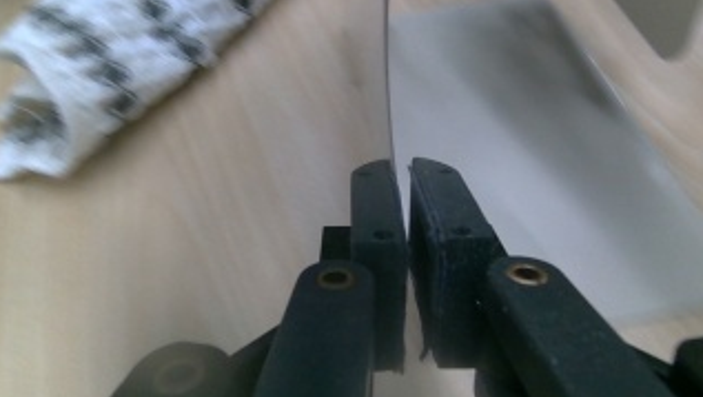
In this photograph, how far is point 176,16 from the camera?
0.178 m

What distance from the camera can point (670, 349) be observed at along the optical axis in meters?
0.107

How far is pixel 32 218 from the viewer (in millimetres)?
157

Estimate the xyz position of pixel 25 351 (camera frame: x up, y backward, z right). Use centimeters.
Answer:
(-4.1, -13.3, -8.8)

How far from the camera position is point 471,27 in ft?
0.621

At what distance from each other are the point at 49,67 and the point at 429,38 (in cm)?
13.3

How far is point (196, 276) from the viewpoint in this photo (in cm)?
14.0

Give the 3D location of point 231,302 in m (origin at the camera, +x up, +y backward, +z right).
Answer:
(-0.029, -0.135, -0.033)

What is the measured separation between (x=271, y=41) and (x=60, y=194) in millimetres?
97

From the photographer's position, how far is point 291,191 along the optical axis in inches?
6.04

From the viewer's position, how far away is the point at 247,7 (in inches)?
7.84

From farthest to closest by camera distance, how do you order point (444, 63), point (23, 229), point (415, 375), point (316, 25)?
point (316, 25)
point (444, 63)
point (23, 229)
point (415, 375)

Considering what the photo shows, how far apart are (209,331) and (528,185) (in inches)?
3.98

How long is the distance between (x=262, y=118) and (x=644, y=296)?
130mm

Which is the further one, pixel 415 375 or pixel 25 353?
pixel 25 353

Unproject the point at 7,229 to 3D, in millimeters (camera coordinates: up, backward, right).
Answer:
(-10, -156, -110)

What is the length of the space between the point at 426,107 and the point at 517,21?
6.1 cm

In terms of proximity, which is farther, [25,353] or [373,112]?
[373,112]

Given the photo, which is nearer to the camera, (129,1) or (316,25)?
(129,1)

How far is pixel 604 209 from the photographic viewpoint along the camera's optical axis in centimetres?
13.9

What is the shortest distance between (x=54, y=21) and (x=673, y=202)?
202 mm

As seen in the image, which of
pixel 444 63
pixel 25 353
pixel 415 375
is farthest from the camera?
pixel 444 63

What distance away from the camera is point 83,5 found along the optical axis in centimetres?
16.1
